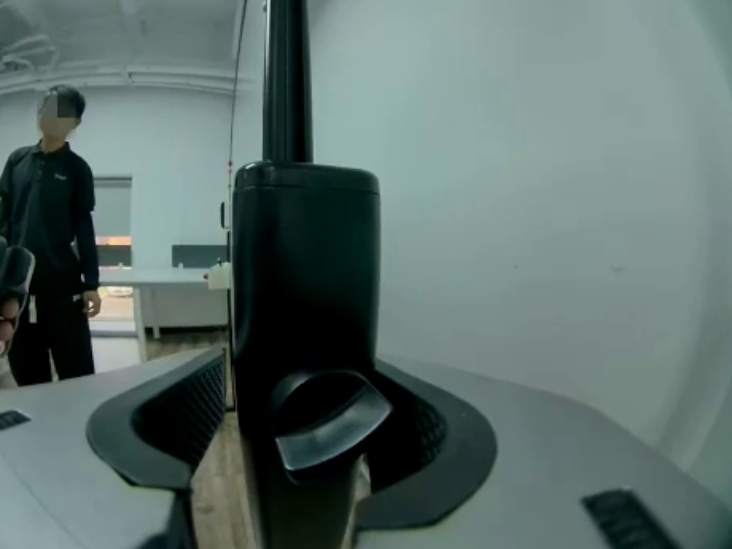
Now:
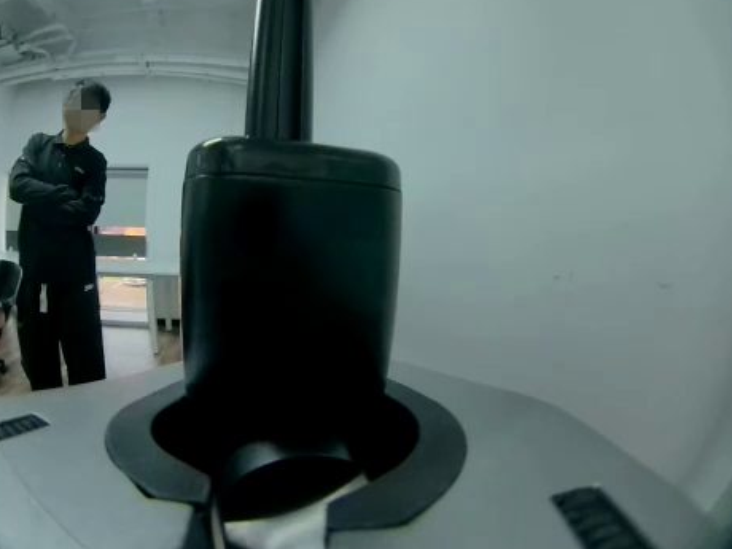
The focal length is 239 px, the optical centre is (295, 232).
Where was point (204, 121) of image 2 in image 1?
[186, 131]
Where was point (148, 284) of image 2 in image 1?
[135, 293]
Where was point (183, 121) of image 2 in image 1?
[166, 131]
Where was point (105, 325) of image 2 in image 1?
[94, 335]
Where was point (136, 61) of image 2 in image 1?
[118, 71]
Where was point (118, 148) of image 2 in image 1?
[103, 159]
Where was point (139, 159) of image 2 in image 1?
[123, 169]
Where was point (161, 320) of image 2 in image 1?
[149, 328]
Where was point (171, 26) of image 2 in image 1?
[153, 36]
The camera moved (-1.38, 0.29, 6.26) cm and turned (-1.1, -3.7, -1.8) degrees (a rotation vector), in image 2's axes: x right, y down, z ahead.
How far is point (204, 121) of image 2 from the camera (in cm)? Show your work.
Same point in image 1: (186, 131)
Lens distortion: too large to triangulate
Depth by eye ≈ 247.6 cm
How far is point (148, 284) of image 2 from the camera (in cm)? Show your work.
Same point in image 1: (135, 293)
Lens distortion: too large to triangulate
Depth by eye ≈ 181.1 cm
